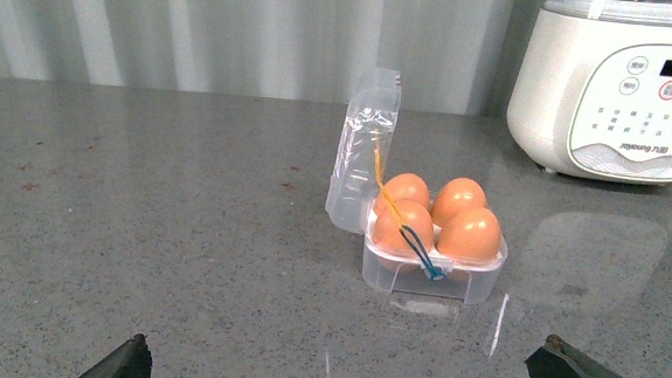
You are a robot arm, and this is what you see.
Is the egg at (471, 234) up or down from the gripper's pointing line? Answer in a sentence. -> You'd move down.
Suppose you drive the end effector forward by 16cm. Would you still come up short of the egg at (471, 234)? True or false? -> True.
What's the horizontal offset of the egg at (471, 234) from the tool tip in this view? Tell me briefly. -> Approximately 10.8cm right.
